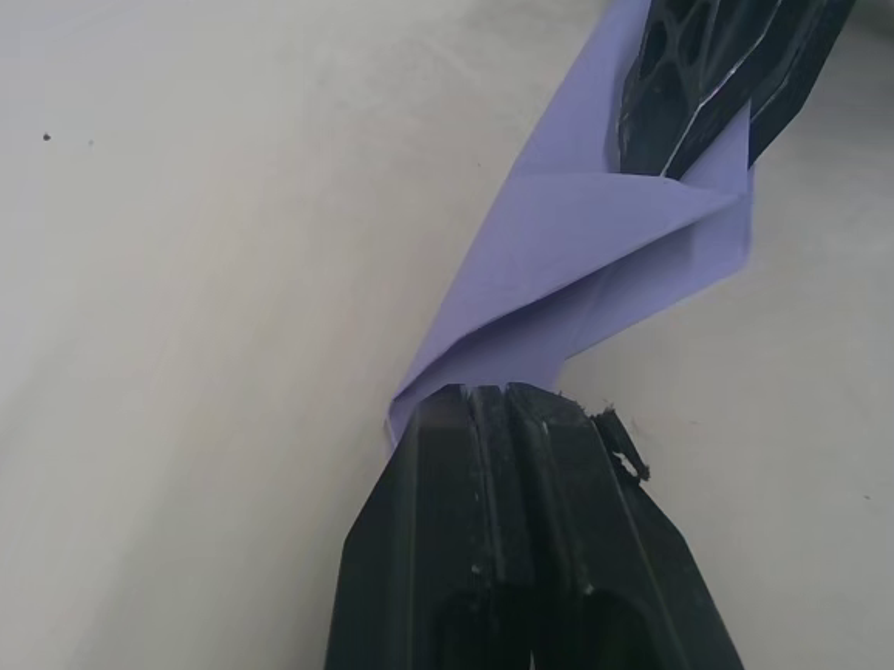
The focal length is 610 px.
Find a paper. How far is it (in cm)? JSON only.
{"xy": [583, 248], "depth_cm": 10.2}
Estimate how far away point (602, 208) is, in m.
0.104
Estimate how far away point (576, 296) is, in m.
0.112
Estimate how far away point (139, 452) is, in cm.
11.2
